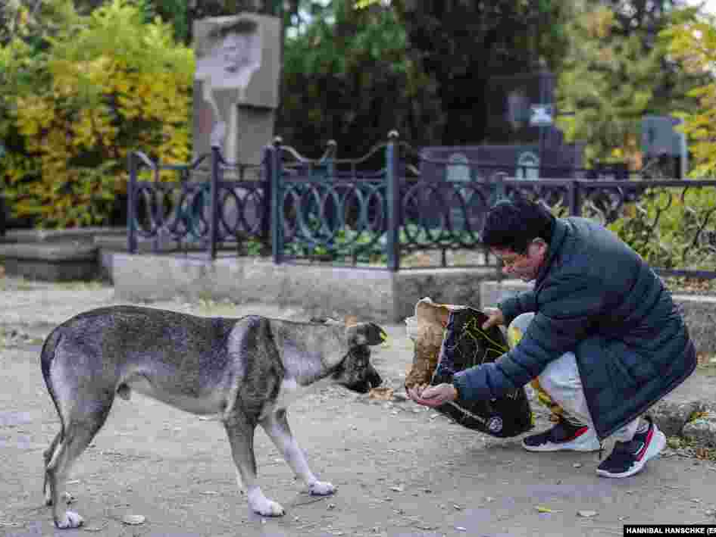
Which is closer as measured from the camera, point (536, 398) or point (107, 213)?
point (536, 398)

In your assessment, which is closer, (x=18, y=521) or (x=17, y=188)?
(x=18, y=521)

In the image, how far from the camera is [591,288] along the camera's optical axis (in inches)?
176

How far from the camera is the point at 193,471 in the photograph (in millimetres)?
4929

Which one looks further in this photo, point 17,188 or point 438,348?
point 17,188

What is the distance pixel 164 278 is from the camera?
11130 millimetres

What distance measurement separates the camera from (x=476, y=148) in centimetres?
1724

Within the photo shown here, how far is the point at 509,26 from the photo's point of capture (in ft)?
83.9

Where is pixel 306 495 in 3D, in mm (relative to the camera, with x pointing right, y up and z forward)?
(-237, -1044, 4547)

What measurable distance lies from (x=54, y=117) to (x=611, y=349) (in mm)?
12818

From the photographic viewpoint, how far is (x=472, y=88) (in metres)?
26.6

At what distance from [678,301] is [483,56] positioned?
19.4 m

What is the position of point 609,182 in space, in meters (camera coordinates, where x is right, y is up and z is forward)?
(1.92, 0.66, 7.58)

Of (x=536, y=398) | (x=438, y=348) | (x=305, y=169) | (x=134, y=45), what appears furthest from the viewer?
(x=134, y=45)

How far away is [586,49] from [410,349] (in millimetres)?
23446

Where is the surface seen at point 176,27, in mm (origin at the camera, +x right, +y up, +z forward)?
(-4062, 5405, 22214)

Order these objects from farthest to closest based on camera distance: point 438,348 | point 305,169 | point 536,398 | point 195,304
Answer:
1. point 305,169
2. point 195,304
3. point 536,398
4. point 438,348

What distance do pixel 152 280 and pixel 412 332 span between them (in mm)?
6804

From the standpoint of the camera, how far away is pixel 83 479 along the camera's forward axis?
476 cm

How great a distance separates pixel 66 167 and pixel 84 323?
12272mm

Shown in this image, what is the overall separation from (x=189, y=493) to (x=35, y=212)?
12787mm

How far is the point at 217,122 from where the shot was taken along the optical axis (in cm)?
1387

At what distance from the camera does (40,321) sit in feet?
31.7
